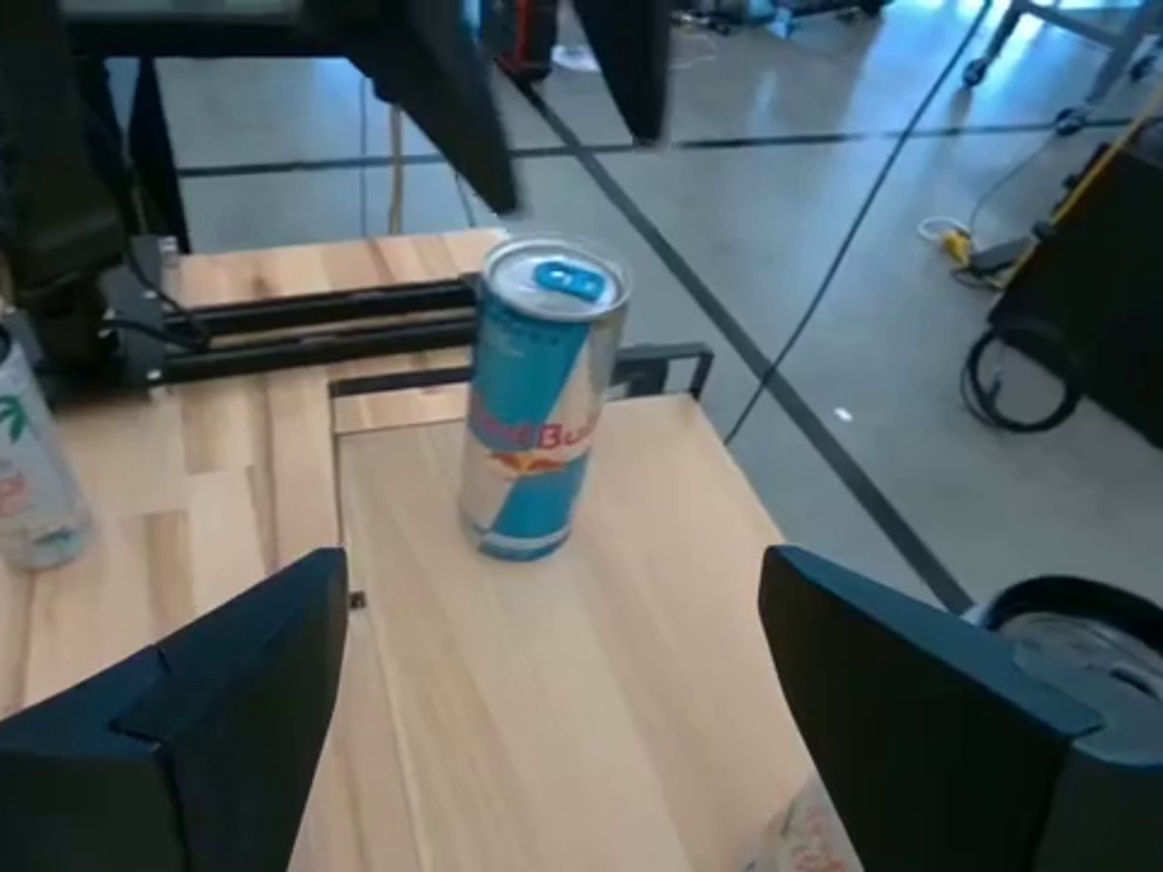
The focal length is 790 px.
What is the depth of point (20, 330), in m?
0.600
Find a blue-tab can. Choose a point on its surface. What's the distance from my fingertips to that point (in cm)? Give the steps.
Where the fingertips would meet: pixel (565, 576), depth: about 10.9 cm
Blue-tab can: pixel (553, 289), depth: about 27.0 cm
Forward = object depth - fingertip depth = 27.0 - 10.9 = 16.1 cm
Right of the fingertips: about 1.2 cm
Down from the fingertips: about -7.0 cm
Total distance = sqrt(forward^2 + right^2 + down^2) = sqrt(16.1^2 + 1.2^2 + (-7.0)^2) = 17.6 cm
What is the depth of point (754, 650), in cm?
32.9
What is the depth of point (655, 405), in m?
0.433
